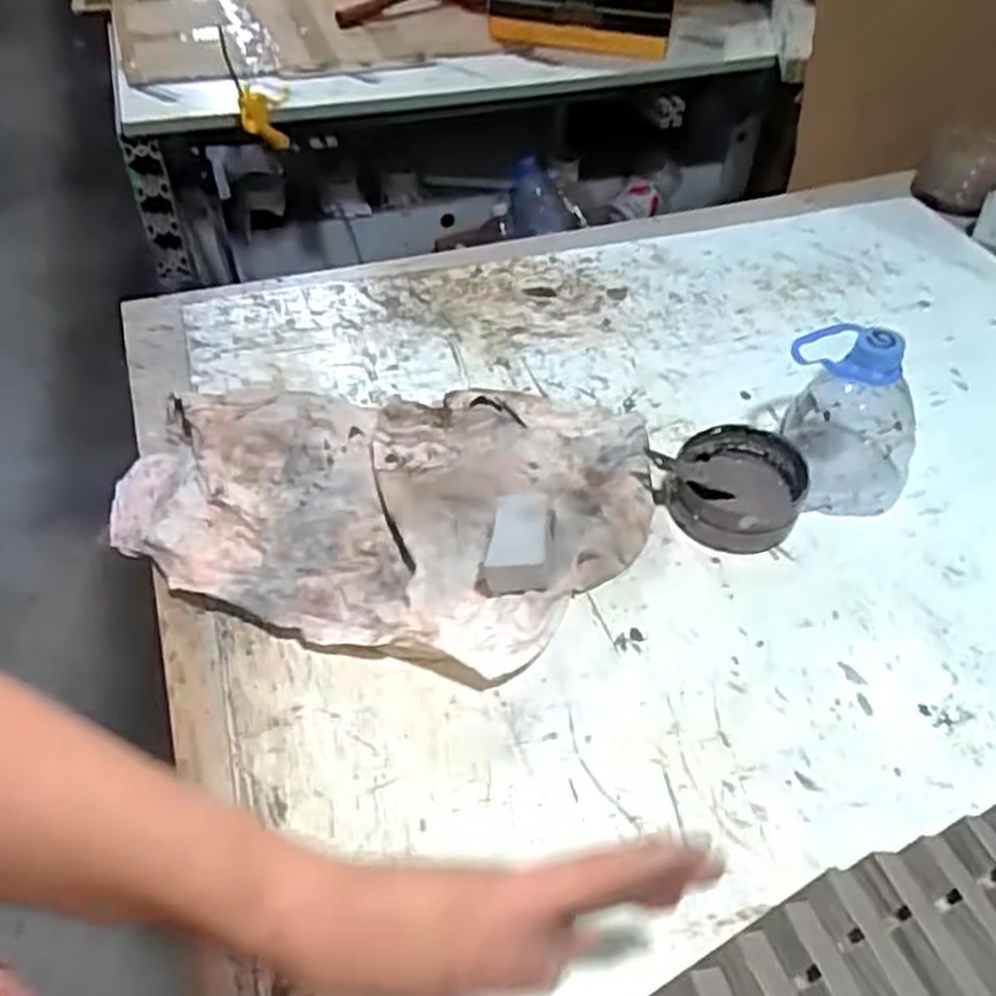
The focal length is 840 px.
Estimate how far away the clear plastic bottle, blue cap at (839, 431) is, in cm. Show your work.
Endpoints: (846, 323), (846, 516)
Physical span ≈ 14.0 cm
Span in pixels = 516 - 323 = 193 px
Distance = focal length · physical span / span in pixels = 840 · 14.0 / 193 = 60.9 cm
